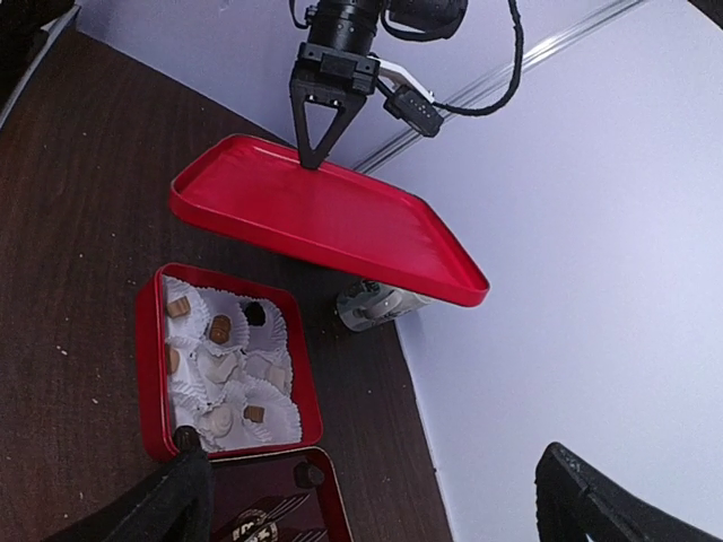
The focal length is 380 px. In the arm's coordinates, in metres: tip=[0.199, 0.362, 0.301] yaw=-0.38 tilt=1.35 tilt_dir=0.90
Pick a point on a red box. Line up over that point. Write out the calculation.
Red box: pixel (156, 429)
Where the gripper would land: (93, 495)
Offset right in the image ≈ 0.028 m
Offset up in the image ≈ 0.070 m
Image right, in the arm's axes = (cos(yaw), sin(yaw)) = (cos(-0.38), sin(-0.38)) = (0.929, -0.371)
Image up, in the arm's axes = (-sin(yaw), cos(yaw)) = (0.371, 0.929)
Move = offset right × image right + offset up × image up = 0.028 × (0.929, -0.371) + 0.070 × (0.371, 0.929) = (0.052, 0.055) m
Target = tip + move = (0.199, 0.362) + (0.052, 0.055) = (0.251, 0.417) m
Distance to move = √(0.052² + 0.055²) = 0.076 m
Already lined up (within 0.02 m)? 0.076 ≥ 0.02, so no
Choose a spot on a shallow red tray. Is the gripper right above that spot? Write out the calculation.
Shallow red tray: pixel (332, 217)
Where the gripper would land: (93, 495)
Offset right in the image ≈ 0.022 m
Offset up in the image ≈ 0.176 m
Image right, in the arm's axes = (cos(yaw), sin(yaw)) = (cos(-0.38), sin(-0.38)) = (0.929, -0.371)
Image up, in the arm's axes = (-sin(yaw), cos(yaw)) = (0.371, 0.929)
Move = offset right × image right + offset up × image up = 0.022 × (0.929, -0.371) + 0.176 × (0.371, 0.929) = (0.086, 0.155) m
Target = tip + move = (0.199, 0.362) + (0.086, 0.155) = (0.285, 0.517) m
Distance to move = √(0.086² + 0.155²) = 0.177 m
Lined up (within 0.02 m)? 0.177 ≥ 0.02, so no
